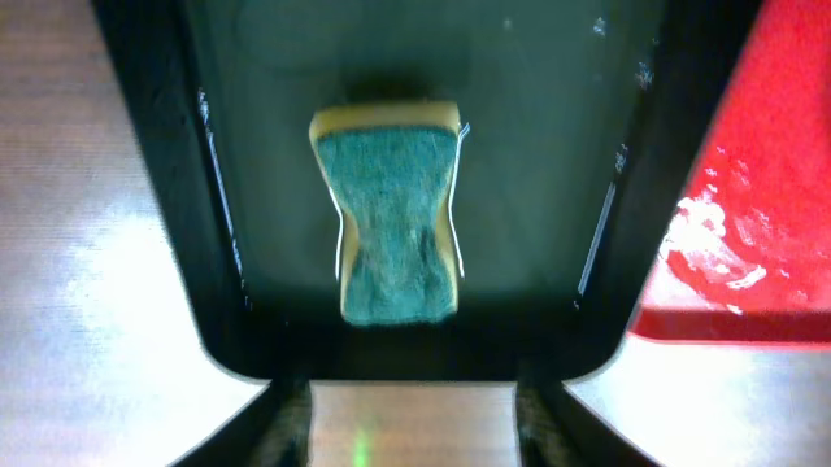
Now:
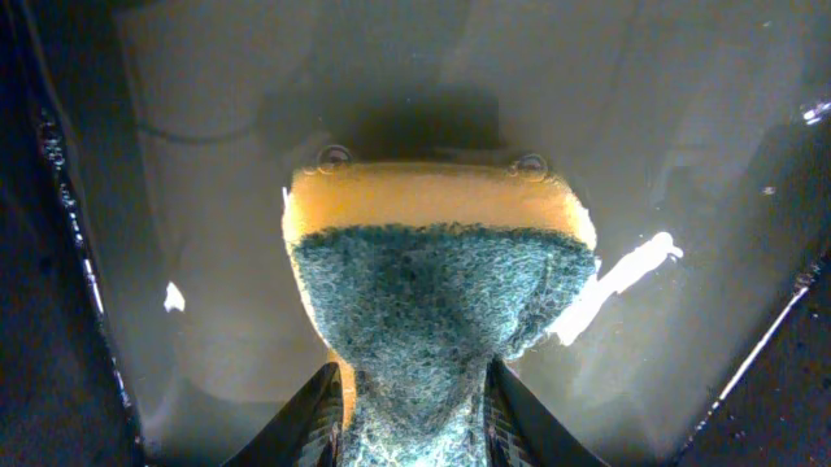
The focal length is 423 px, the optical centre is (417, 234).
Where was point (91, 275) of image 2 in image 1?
[219, 180]
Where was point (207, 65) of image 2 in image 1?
[271, 62]
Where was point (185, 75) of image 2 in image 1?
[261, 68]
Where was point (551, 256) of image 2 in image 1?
[436, 138]
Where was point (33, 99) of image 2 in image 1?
[195, 86]
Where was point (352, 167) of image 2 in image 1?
[345, 105]
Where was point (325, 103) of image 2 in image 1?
[329, 75]
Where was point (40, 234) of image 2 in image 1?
[199, 152]
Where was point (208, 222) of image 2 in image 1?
[275, 145]
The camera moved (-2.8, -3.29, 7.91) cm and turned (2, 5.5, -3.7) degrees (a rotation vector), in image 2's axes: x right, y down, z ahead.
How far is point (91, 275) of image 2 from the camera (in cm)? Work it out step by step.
Same point in image 1: (219, 180)
Lens distortion: small
Without the rotation = (219, 180) rotated by (-2, -5.5, 3.7) degrees = (172, 178)
Disparity in y = 178 - 275 = -97 px
Pixels from centre = 178 - 234 = -56 px
Depth = (focal length * move down - pixels from centre * move ahead) / disparity = (423 * (-3.29) - (-56) * 7.91) / (-97) = (-1391.67 - (-442.96)) / (-97) = -948.71 / (-97) = 9.8 cm
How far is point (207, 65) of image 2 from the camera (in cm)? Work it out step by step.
Same point in image 1: (271, 62)
Lens distortion: small
Without the rotation = (271, 62) rotated by (-2, -5.5, 3.7) degrees = (238, 62)
Disparity in x = 238 - 207 = 31 px
Pixels from centre = 238 - 417 = -179 px
Depth = (focal length * move right - pixels from centre * move ahead) / disparity = (423 * (-2.8) - (-179) * 7.91) / 31 = (-1184.4 - (-1415.89)) / 31 = 231.49 / 31 = 7.5 cm
